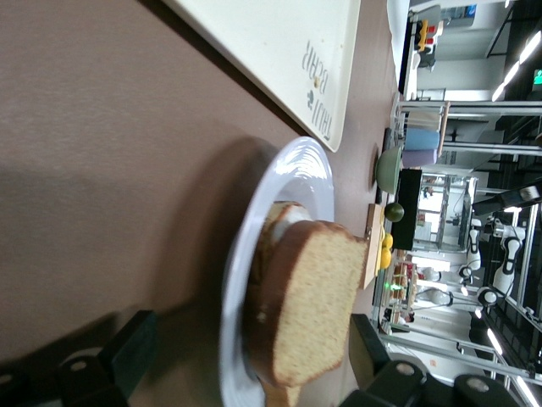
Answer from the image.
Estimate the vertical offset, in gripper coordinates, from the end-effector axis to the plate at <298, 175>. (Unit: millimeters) 78 millimeters up
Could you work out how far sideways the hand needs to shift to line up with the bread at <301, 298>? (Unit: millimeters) 28 millimeters to the right
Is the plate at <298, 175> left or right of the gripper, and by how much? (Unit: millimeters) 29 millimeters to the right
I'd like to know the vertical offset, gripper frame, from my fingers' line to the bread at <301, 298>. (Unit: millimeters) 3 millimeters up
